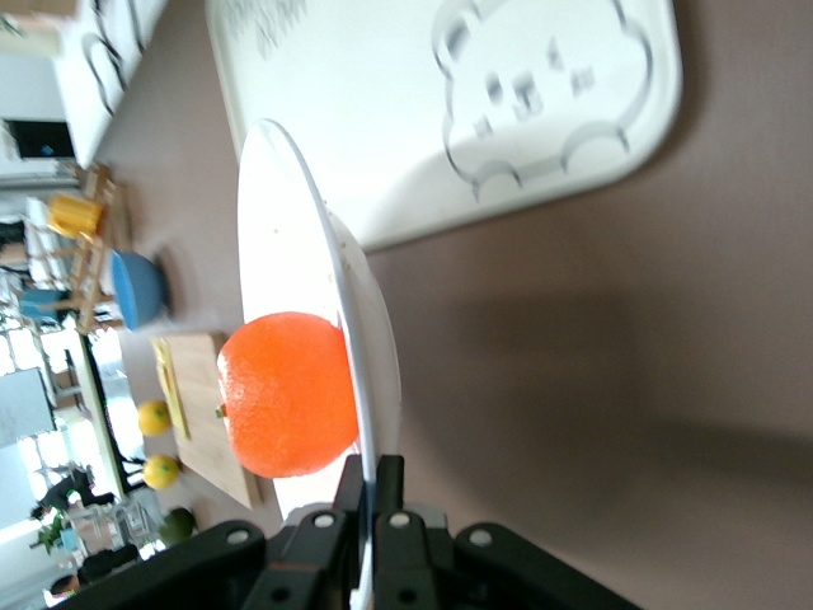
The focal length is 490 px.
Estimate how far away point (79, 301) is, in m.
0.947
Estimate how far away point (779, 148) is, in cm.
16.7
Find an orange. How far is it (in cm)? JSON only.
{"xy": [283, 367], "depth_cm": 18.6}
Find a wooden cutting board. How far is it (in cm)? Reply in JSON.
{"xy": [205, 451], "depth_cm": 77.0}
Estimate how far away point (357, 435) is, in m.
0.200
